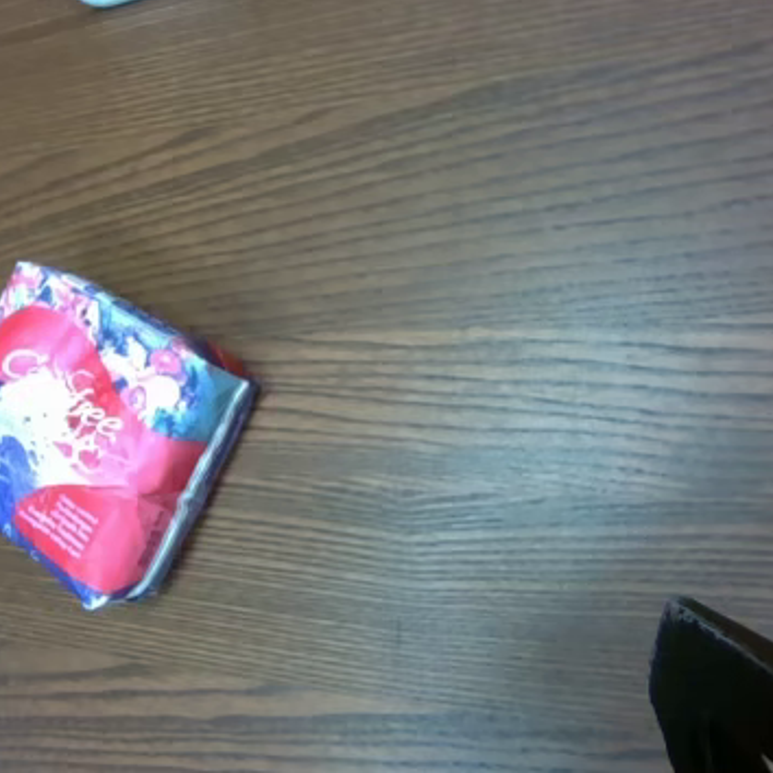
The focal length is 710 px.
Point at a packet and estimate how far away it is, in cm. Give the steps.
Position in the image: (101, 402)
Edges: (24, 548), (148, 314)
Span in pixels = √((148 − 24)² + (548 − 314)²) = 265 px
Actual span ≈ 11.9 cm
Depth = focal length × actual span / span in pixels = 710 × 11.9 / 265 = 31.9 cm
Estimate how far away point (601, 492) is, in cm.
28.9
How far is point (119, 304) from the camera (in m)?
0.326
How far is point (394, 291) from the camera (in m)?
0.337
